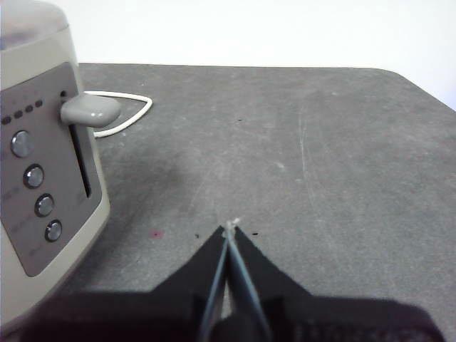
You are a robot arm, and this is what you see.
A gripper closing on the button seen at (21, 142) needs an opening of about 1.2 centimeters.
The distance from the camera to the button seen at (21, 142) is 17.0 centimeters.
